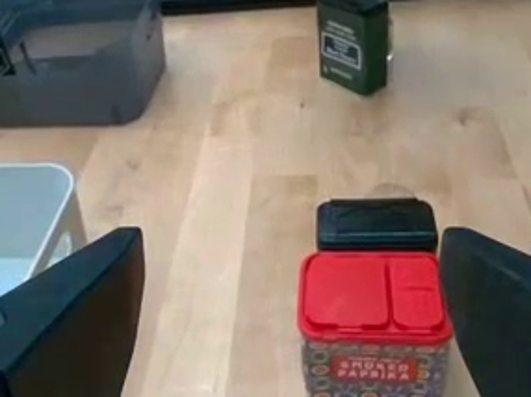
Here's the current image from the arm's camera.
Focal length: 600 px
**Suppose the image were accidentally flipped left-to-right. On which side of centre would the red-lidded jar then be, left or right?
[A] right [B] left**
B

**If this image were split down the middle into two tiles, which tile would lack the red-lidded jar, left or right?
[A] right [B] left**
B

